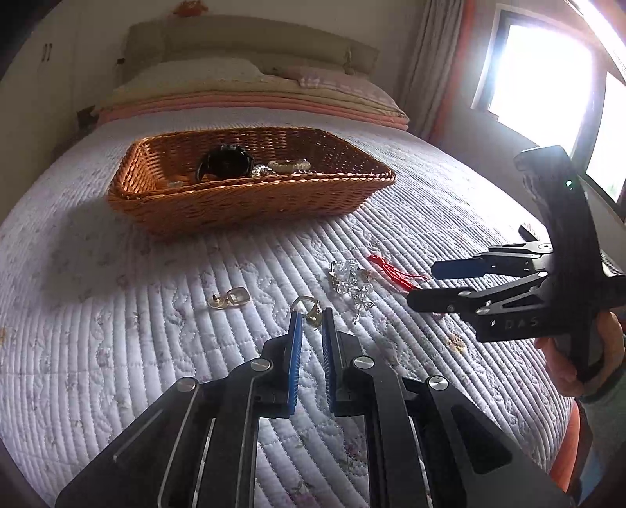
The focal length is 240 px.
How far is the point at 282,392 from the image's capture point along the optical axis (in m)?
0.070

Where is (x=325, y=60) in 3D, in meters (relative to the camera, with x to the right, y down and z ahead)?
(0.090, -1.430, 1.302)

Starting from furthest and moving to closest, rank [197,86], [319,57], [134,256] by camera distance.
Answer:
1. [319,57]
2. [197,86]
3. [134,256]

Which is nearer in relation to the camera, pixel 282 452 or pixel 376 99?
pixel 282 452

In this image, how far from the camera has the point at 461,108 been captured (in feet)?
4.466

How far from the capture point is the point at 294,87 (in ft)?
3.061

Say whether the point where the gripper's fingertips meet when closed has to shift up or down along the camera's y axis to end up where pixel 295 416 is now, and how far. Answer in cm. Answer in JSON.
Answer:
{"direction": "down", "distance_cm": 5.4}

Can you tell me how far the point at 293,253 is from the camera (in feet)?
0.693

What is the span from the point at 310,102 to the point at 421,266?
42.93 inches

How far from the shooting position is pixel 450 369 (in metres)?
0.148

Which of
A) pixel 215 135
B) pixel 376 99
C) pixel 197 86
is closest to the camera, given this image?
pixel 215 135

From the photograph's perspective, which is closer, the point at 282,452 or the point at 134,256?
the point at 282,452

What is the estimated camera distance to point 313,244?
0.758ft

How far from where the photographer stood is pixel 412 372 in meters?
0.144

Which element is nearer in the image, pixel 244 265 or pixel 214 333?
pixel 214 333

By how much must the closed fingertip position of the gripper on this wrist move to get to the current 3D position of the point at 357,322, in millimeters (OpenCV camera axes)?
(33, 12, 39)

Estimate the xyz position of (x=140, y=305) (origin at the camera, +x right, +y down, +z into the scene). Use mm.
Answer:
(-123, 34, 138)

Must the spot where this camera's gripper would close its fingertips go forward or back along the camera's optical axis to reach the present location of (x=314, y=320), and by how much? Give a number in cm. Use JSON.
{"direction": "forward", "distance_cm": 3.3}

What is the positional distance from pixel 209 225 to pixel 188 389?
0.159 metres

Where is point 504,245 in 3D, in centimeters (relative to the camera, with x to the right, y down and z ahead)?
(17.8, -1.1, 17.2)

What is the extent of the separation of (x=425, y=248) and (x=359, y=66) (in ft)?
6.234

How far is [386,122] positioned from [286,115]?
751 millimetres

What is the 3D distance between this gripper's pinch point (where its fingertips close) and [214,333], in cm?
6.5

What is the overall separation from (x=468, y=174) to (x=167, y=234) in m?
1.067

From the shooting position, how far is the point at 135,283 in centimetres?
15.0

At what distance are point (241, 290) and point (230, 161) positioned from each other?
0.141 m

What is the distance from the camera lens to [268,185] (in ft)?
0.564
